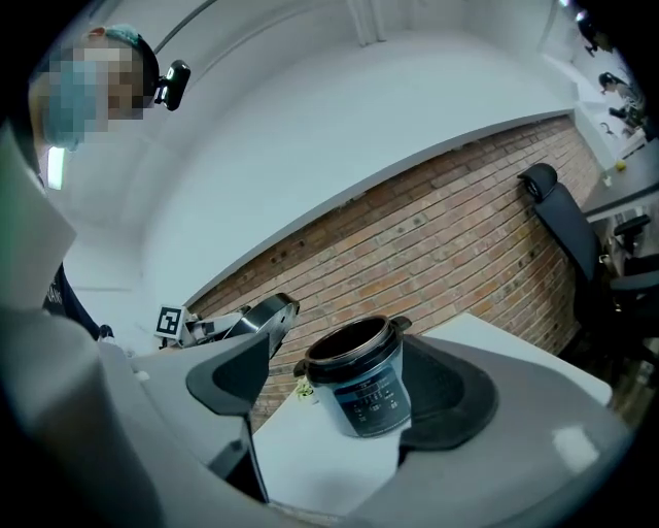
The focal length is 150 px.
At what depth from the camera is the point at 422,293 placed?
0.595 metres

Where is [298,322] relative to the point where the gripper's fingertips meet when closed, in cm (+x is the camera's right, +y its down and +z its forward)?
(-16.5, 26.5, 64.8)

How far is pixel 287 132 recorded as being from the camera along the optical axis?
723mm

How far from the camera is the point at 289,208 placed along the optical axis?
66.3cm

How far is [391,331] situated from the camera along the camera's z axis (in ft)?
0.927

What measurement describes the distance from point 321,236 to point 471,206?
0.728m

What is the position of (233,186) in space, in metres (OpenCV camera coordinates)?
(-0.608, -0.456, 0.814)

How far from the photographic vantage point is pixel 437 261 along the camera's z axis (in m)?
0.587

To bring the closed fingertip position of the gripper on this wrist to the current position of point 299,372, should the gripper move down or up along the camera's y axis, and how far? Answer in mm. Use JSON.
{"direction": "down", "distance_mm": 207}

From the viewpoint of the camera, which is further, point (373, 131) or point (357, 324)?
point (373, 131)

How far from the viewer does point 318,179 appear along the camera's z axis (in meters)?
0.631

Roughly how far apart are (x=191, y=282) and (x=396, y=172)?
57.06 inches

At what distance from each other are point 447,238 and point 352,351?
62.4cm

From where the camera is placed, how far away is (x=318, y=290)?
736mm

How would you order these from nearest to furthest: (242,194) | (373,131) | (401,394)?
(401,394) < (373,131) < (242,194)

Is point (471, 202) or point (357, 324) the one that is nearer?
point (357, 324)

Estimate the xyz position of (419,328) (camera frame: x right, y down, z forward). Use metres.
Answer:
(0.377, 0.293, 0.584)

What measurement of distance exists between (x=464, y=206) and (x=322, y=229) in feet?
2.246

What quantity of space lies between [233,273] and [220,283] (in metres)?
0.160

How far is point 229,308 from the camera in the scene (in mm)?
921

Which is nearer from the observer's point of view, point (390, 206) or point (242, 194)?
point (390, 206)

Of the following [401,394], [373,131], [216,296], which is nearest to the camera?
[401,394]

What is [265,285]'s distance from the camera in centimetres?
83.7

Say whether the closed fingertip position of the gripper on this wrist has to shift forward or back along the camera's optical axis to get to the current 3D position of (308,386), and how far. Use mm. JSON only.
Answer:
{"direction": "forward", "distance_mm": 330}

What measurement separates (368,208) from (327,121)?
52.0 cm

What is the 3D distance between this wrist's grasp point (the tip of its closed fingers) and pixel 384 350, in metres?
0.205

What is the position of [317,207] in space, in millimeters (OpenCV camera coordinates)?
(-59, -221, 637)
